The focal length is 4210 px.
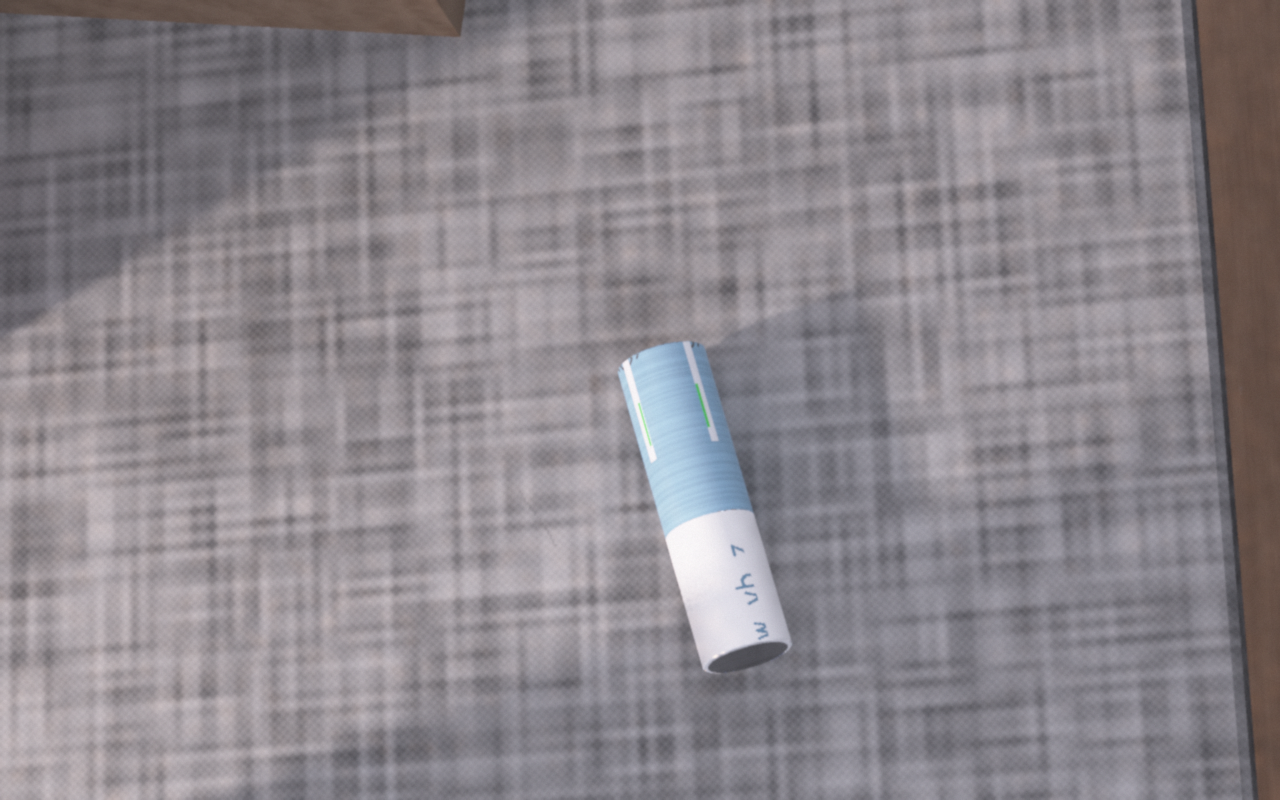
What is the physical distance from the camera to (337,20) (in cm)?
89.1

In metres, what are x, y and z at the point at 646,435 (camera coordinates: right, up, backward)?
(0.001, -0.007, -0.842)

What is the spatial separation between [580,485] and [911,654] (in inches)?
3.05

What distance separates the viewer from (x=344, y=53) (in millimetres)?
896

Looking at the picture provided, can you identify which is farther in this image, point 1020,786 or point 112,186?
point 112,186

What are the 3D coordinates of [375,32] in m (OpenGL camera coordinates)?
(-0.056, 0.078, -0.895)

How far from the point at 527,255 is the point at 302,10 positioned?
0.236 ft

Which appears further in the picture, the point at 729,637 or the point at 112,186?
the point at 112,186

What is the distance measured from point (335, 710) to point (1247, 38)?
0.814m

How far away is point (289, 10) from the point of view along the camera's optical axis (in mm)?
889

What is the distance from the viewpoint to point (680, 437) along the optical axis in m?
0.838

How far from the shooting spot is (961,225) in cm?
85.8

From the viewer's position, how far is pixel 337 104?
0.893 m

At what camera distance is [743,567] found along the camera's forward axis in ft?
2.721

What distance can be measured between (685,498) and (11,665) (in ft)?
0.487

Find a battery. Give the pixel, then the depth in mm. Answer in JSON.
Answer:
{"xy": [704, 507], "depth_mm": 833}

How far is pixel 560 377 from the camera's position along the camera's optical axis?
0.866 metres

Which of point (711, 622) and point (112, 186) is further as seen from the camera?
point (112, 186)
